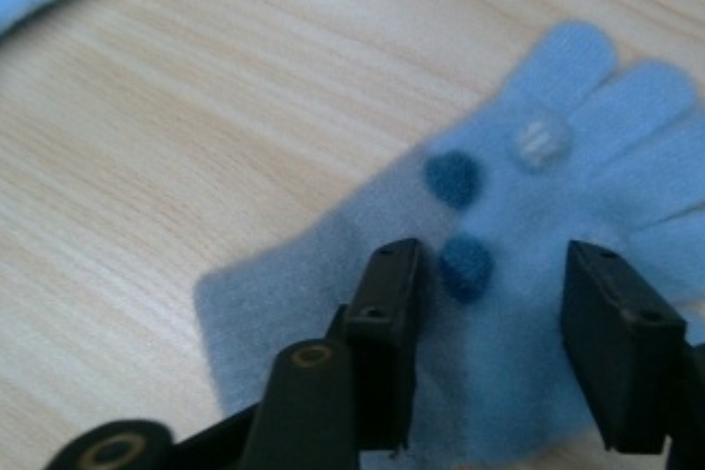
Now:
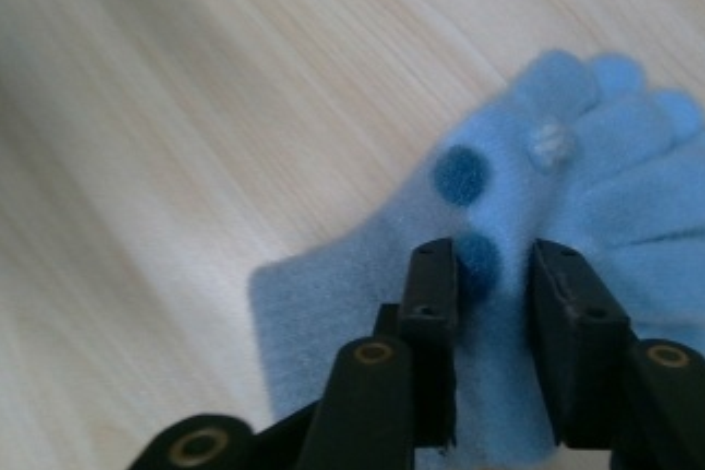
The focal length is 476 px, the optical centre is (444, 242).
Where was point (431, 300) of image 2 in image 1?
on the gripper
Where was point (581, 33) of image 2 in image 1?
out of view
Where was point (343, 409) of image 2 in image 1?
on the gripper
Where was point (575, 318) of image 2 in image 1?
on the gripper
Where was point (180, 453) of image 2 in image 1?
on the gripper
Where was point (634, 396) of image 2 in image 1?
on the gripper
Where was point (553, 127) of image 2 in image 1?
moved
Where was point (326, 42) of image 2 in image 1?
out of view
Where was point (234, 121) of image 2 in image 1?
out of view
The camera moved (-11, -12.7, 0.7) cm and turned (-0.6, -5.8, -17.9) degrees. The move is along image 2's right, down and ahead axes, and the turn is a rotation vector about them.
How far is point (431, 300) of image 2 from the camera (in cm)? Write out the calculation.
In image 1: it moves with the camera, so can't triangulate
Estimated depth ≈ 7.3 cm
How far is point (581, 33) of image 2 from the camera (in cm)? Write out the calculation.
In image 1: out of view, so can't triangulate
Estimated depth ≈ 14.3 cm
